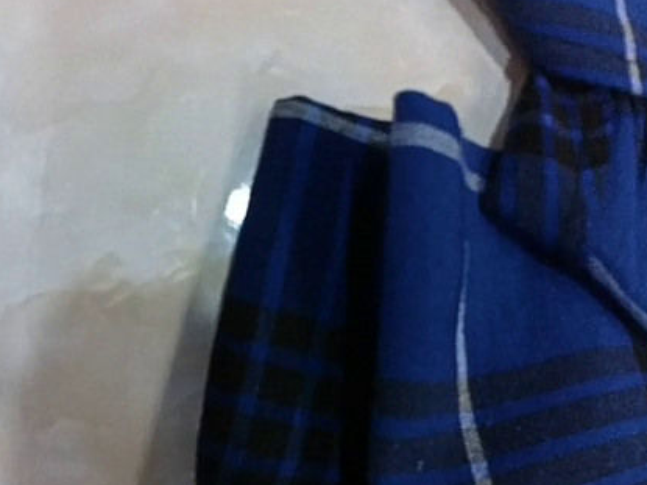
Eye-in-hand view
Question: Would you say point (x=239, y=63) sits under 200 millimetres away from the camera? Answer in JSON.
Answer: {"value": true}

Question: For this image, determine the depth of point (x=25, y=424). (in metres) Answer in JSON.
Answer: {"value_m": 0.084}

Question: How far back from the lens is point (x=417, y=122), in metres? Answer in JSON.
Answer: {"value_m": 0.083}

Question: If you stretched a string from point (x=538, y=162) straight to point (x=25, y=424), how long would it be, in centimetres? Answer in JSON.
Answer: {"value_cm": 11.1}

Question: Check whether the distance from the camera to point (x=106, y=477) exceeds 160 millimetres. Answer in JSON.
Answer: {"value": false}

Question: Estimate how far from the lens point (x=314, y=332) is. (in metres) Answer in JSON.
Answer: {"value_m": 0.089}

